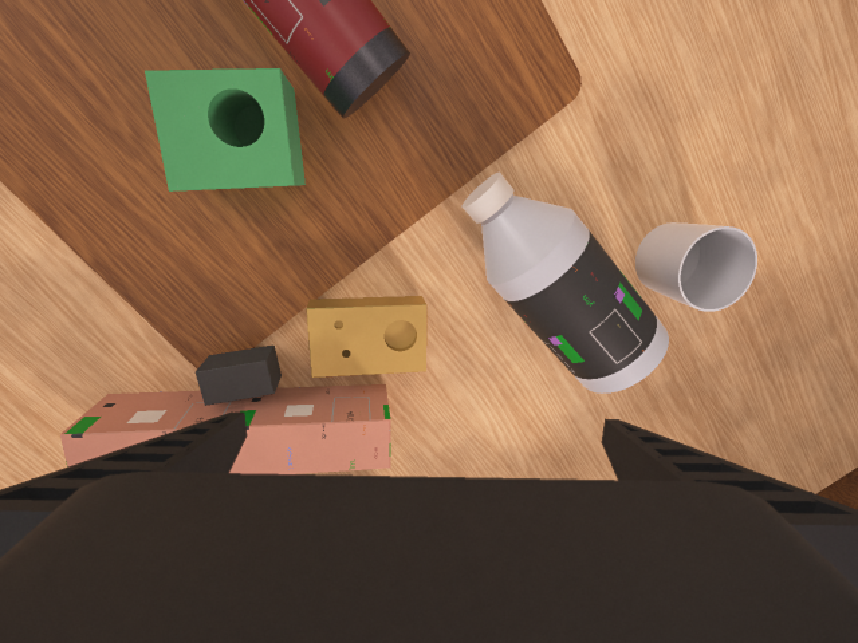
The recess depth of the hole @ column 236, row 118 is 0.05 m.
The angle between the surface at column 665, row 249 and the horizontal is 88°.
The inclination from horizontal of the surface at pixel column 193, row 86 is 0°.
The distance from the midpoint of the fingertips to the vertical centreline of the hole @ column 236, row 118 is 0.12 m.
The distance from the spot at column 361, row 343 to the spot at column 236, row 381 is 0.08 m.
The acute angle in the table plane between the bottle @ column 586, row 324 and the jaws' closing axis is 46°.
